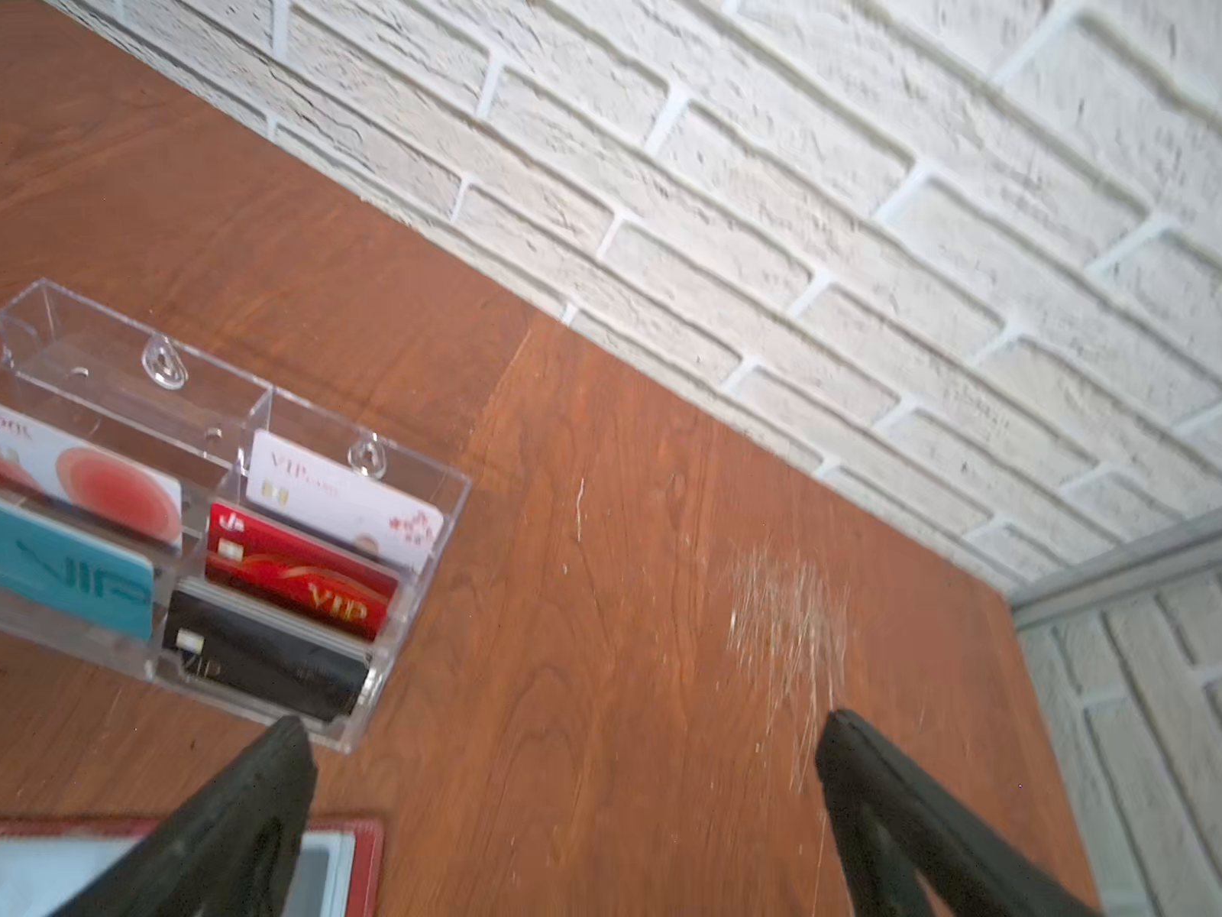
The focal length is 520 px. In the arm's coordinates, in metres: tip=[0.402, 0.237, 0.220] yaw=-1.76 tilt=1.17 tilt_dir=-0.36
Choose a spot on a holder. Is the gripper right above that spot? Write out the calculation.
Holder: at (370, 858)
Where the gripper would land: (393, 832)
Gap right in the picture ≈ -0.009 m
Gap up in the picture ≈ -0.010 m
Picture right, in the arm's axes = (cos(yaw), sin(yaw)) = (cos(-1.76), sin(-1.76)) = (-0.188, -0.982)
Picture up, in the arm's axes = (-sin(yaw), cos(yaw)) = (0.982, -0.188)
Move = gap right × picture right + gap up × picture up = -0.009 × (-0.188, -0.982) + (-0.010) × (0.982, -0.188) = (-0.008, 0.011) m
Goal = tip + move = (0.402, 0.237) + (-0.008, 0.011) = (0.394, 0.248) m
Distance to move = √((-0.008)² + 0.011²) = 0.014 m
Lined up (within 0.02 m)? 0.014 < 0.02, so yes
